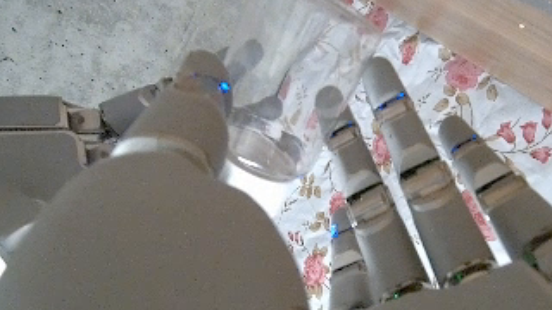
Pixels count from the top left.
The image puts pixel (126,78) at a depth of 78.7 centimeters.
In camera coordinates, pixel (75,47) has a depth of 72.6 centimeters.
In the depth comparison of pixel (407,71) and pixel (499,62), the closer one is pixel (499,62).
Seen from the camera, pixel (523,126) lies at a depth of 44.8 centimeters.
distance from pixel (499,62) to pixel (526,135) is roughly 10.5 centimeters
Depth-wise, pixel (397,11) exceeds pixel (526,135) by 14.0 centimeters.
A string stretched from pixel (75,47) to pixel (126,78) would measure 9.0 centimeters.
